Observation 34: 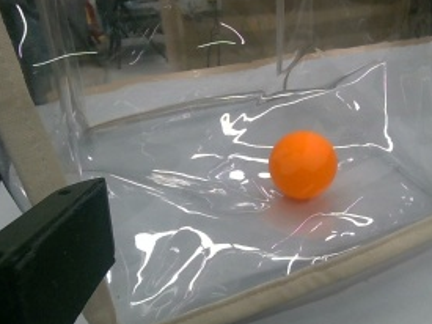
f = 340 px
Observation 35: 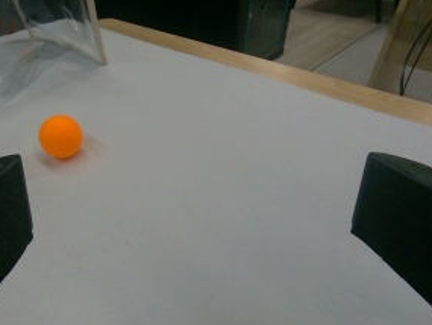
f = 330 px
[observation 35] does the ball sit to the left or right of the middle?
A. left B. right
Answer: A.
